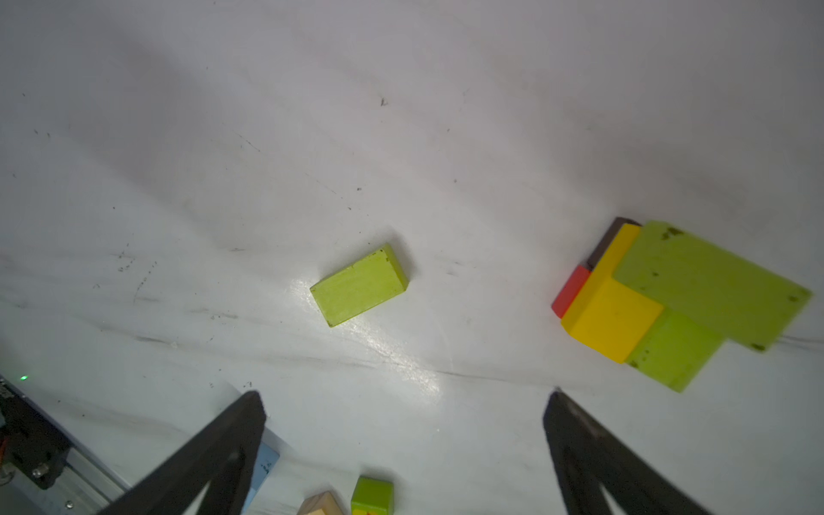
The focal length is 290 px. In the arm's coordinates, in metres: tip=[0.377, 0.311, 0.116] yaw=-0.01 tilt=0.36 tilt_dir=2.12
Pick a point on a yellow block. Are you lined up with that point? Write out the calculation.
Yellow block: pixel (610, 315)
Going straight down, the gripper lands at: (429, 298)
Offset right in the image ≈ 0.095 m
Offset up in the image ≈ 0.008 m, after correcting for the viewing angle (in raw pixels, the point is below the landing spot)
Image right, in the arm's axes = (cos(yaw), sin(yaw)) = (cos(-0.01), sin(-0.01)) = (1.000, -0.010)
Image up, in the arm's axes = (-sin(yaw), cos(yaw)) = (0.010, 1.000)
Move = offset right × image right + offset up × image up = 0.095 × (1.000, -0.010) + 0.008 × (0.010, 1.000) = (0.095, 0.007) m
New position = tip + move = (0.377, 0.311) + (0.095, 0.007) = (0.472, 0.318) m
Distance to move = √(0.095² + 0.007²) = 0.095 m
Lined up (within 0.02 m)? 0.095 ≥ 0.02, so no
